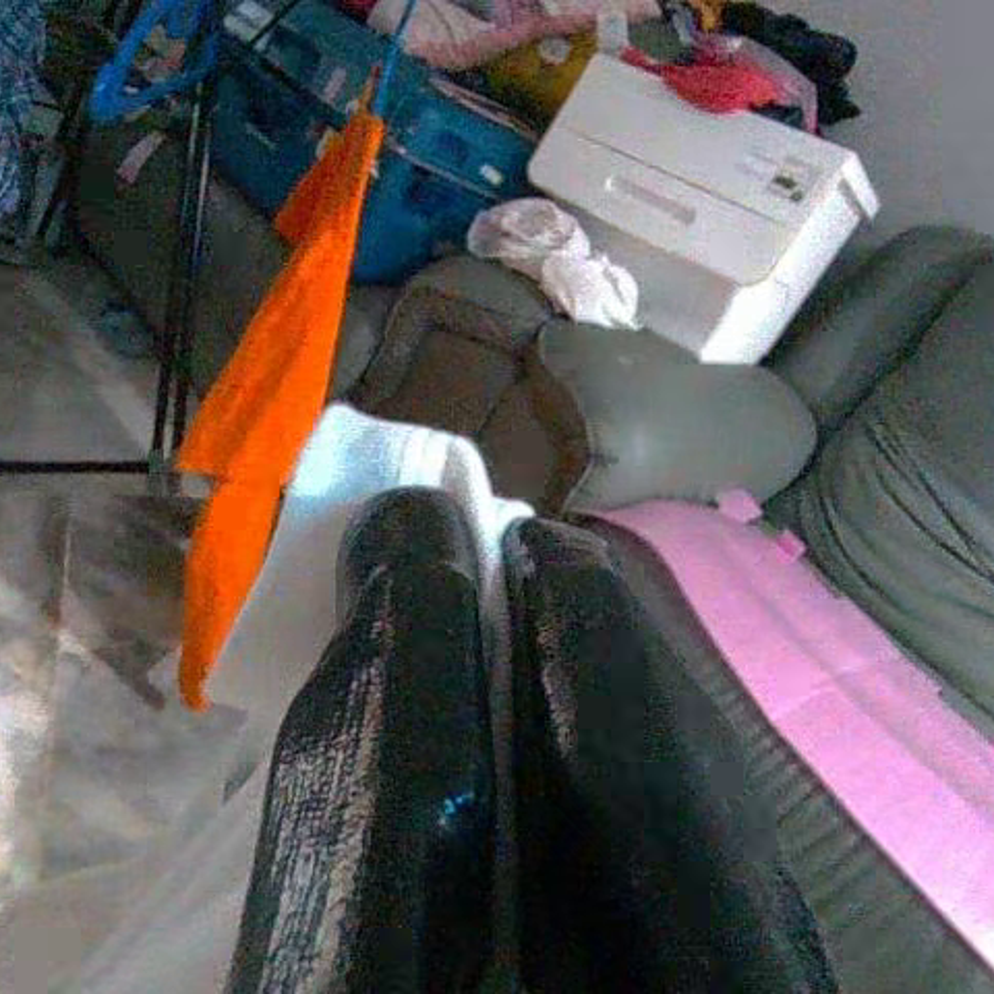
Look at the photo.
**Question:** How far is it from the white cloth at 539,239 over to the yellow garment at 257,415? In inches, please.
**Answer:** 17.6

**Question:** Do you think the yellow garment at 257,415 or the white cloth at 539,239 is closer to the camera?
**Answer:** yellow garment

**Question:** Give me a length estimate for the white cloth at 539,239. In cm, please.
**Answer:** 22.0

